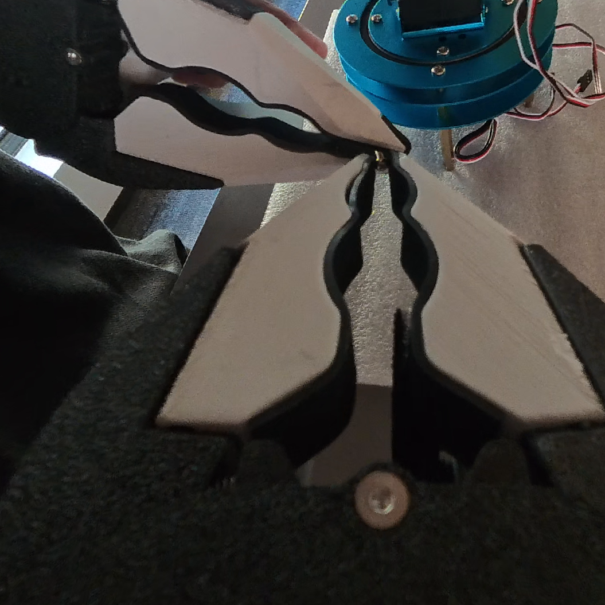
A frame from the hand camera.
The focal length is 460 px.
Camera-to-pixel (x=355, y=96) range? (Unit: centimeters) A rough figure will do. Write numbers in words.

Fourteen centimetres

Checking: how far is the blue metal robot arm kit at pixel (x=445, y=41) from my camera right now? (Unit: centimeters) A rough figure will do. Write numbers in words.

Twenty centimetres

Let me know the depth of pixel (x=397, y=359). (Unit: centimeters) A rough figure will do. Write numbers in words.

Twenty-two centimetres

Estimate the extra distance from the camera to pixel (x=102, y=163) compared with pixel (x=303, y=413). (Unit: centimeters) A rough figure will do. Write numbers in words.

Eleven centimetres

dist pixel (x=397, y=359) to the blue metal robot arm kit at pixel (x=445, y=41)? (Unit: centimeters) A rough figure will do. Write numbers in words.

Sixteen centimetres

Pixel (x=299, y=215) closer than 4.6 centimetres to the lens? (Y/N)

N

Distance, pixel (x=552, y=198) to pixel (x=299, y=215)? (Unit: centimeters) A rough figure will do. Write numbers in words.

Nineteen centimetres

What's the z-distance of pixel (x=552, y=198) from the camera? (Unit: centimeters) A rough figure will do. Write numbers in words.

Twenty-three centimetres

